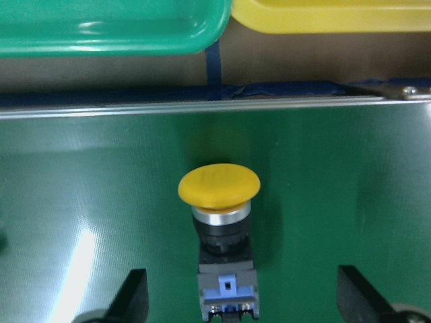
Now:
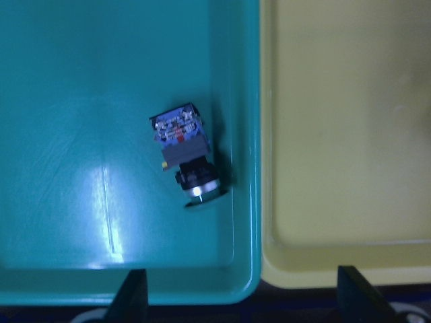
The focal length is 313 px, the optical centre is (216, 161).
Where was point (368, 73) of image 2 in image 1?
out of view
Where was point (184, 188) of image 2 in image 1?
out of view
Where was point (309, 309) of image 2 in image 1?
[296, 94]
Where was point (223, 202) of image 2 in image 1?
out of view
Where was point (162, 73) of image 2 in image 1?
out of view
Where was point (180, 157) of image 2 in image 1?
out of view
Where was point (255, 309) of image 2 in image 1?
[227, 92]
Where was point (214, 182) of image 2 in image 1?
out of view
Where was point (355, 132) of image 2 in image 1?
out of view
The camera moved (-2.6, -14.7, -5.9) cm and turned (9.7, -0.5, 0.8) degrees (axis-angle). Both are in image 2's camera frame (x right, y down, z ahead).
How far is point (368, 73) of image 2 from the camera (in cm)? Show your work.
Same point in image 1: out of view, so can't triangulate
Depth by eye ~ 24.7 cm
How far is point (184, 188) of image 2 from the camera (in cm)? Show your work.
Same point in image 1: out of view, so can't triangulate
Depth by eye ~ 22.8 cm
